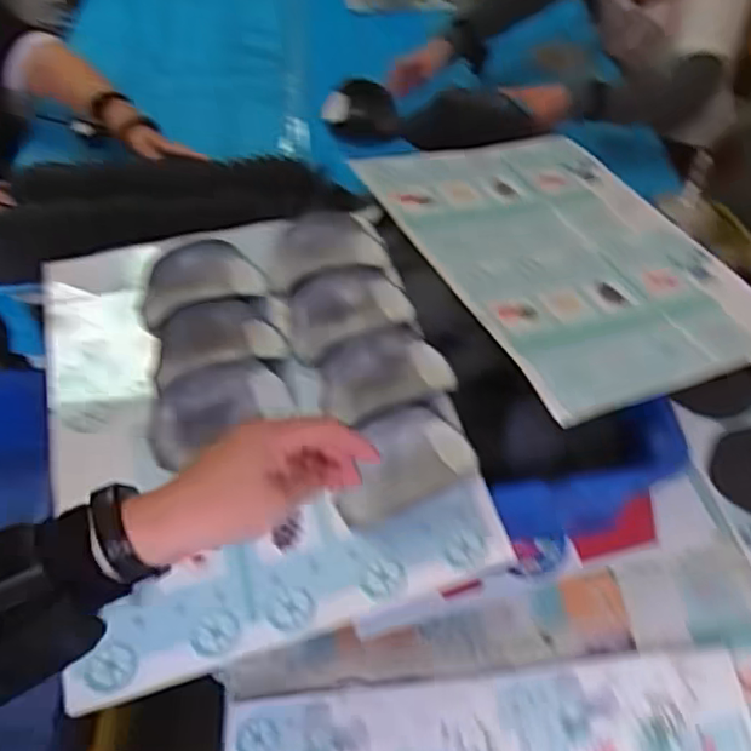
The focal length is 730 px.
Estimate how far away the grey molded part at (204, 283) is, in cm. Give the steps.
Endpoints: (140, 311), (260, 270)
Real size ≈ 14.5 cm
Size in pixels = √((260 - 140)² + (311 - 270)²) = 127 px
Distance from the camera = focal length × real size / size in pixels = 730 × 14.5 / 127 = 83.3 cm
